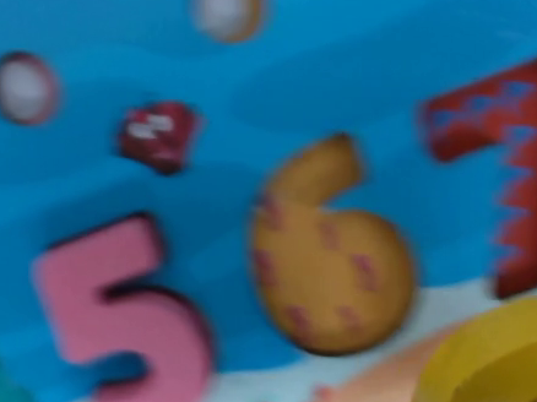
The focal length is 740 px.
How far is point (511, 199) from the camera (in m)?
0.138
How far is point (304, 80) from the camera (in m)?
0.134
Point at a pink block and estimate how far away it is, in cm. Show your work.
Location: (97, 324)
Endpoints: (66, 359), (189, 305)
Span in the image = sqrt((189 - 66)^2 + (359 - 305)^2) = 134 px
Real span ≈ 2.4 cm
Depth = focal length * real span / span in the image = 740 * 2.4 / 134 = 13.3 cm
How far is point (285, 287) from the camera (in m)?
0.141
